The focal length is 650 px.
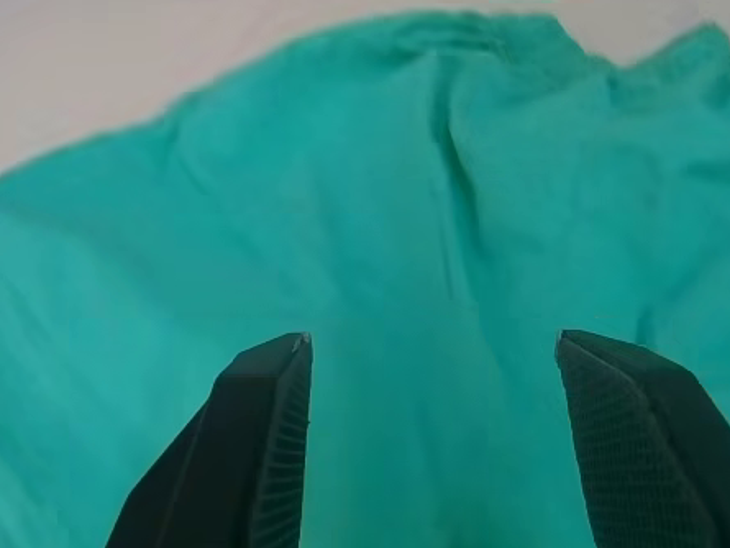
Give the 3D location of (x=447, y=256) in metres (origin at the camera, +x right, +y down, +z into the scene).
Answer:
(0.028, -0.006, 0.216)

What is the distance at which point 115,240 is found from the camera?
0.233 m

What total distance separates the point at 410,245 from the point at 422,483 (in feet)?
0.279

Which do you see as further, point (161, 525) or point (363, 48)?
point (363, 48)

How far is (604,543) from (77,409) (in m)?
0.169

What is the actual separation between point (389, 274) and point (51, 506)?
0.123 metres

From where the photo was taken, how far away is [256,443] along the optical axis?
2.78 inches

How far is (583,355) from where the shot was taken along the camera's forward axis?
9.3 centimetres

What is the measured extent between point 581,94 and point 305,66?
119mm

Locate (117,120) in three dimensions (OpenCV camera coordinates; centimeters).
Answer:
(-11.6, -7.2, 30.7)

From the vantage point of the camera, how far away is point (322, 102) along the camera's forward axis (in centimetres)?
27.5

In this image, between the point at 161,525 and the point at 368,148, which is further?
the point at 368,148

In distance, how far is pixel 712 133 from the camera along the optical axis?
8.60 inches

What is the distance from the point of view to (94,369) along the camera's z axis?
0.209 m

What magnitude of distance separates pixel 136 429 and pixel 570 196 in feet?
0.517

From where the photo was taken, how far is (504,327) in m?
0.195

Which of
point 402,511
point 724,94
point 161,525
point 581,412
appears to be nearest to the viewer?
point 161,525

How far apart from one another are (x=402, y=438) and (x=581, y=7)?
23.9cm

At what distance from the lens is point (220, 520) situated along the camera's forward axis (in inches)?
2.47

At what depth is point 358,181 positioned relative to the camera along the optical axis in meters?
0.245

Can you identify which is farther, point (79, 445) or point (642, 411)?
point (79, 445)

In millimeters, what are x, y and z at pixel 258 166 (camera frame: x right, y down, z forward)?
(-42, -42, 258)

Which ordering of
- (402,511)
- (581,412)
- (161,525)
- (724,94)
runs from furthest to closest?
1. (724,94)
2. (402,511)
3. (581,412)
4. (161,525)
